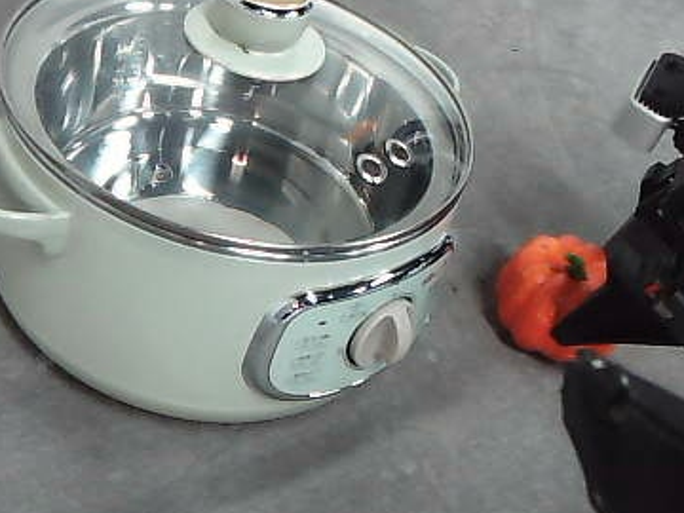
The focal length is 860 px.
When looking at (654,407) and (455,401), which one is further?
(455,401)

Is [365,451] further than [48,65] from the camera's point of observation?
Yes

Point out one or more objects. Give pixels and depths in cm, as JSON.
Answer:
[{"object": "pot", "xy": [133, 303], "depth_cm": 36.7}, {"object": "pumpkin", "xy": [534, 293], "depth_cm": 52.4}, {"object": "lid", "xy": [133, 94], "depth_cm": 48.9}]

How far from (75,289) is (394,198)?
0.620ft

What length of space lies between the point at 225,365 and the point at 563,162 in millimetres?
429

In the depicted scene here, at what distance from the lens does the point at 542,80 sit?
2.682 feet

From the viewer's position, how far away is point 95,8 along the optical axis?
1.497ft

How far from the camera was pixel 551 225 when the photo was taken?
25.82 inches

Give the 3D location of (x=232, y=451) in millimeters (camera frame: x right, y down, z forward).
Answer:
(-55, 99, 440)

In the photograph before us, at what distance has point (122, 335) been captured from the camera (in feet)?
1.25

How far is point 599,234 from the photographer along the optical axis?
2.177ft

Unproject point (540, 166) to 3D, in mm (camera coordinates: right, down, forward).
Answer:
(160, -74, 712)

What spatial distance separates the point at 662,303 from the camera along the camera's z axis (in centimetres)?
46.8

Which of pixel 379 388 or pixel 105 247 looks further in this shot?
pixel 379 388

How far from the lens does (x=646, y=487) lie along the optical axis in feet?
0.37

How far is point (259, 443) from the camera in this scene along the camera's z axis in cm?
44.7

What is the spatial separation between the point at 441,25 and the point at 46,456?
59.7 cm

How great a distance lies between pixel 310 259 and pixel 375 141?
17.3 centimetres
